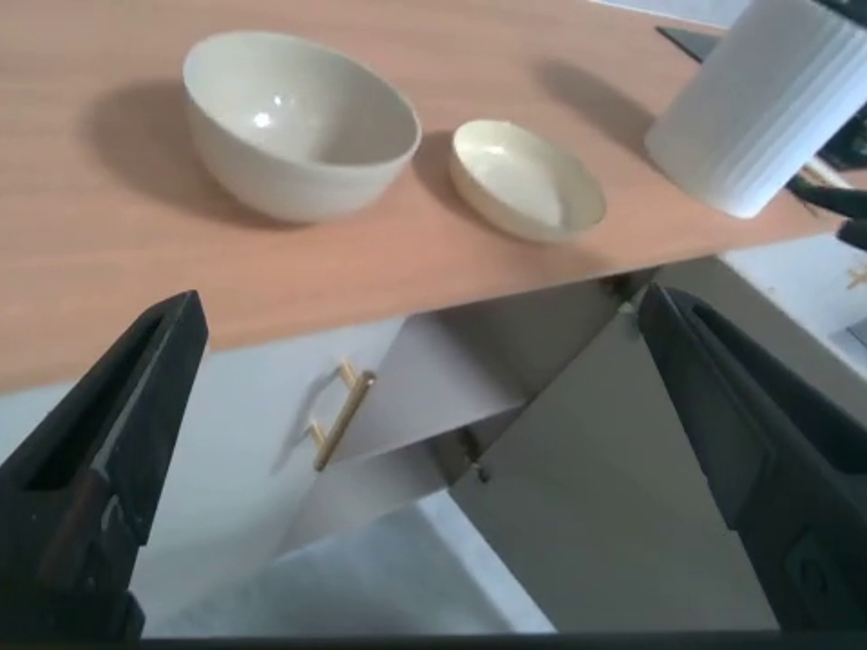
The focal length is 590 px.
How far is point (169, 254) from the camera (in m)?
0.30
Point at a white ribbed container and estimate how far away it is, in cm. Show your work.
Pixel: (773, 100)
Edge pixels: (718, 42), (822, 143)
Apparent size = √((822 − 718)² + (143 − 42)²) = 145 px
True size ≈ 14.1 cm
Distance from the camera = focal length × true size ÷ apparent size = 590 × 14.1 ÷ 145 = 57.4 cm
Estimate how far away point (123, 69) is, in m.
0.41
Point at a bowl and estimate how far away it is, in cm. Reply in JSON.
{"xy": [301, 124], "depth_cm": 41.6}
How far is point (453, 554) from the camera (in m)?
1.11
